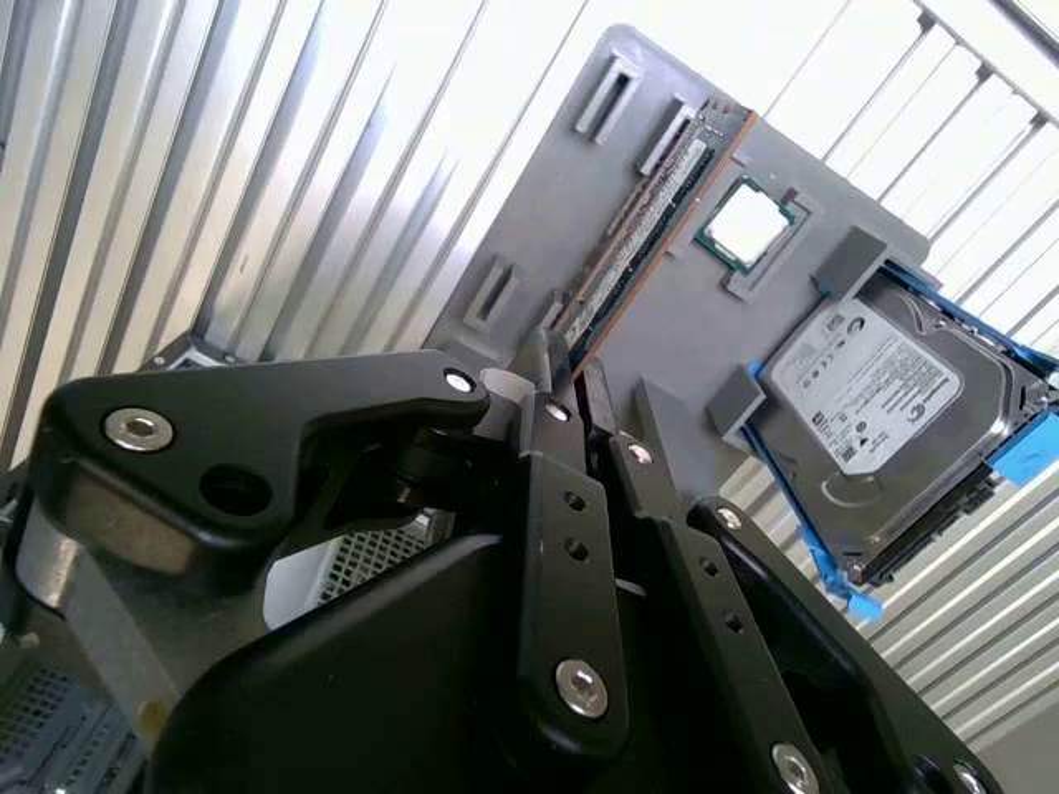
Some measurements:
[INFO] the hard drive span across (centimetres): 10.6
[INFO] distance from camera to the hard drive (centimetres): 27.4
